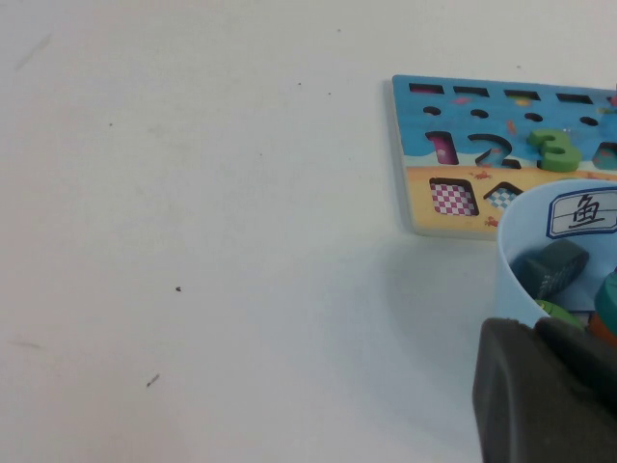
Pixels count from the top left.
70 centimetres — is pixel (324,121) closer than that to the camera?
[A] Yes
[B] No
A
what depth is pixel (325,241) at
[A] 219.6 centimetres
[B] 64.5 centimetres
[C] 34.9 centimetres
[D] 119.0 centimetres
C
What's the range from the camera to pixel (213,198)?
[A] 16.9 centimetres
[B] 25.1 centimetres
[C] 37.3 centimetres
C
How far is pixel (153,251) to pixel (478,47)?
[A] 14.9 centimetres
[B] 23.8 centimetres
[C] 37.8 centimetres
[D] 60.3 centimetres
C
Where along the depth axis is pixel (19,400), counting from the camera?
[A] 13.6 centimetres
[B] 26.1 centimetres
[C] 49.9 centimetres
B
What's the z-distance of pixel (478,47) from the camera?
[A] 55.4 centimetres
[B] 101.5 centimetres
A
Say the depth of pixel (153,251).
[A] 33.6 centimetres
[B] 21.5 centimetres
A
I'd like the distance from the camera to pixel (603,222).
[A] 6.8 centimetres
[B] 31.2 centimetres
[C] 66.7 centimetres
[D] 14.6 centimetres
B
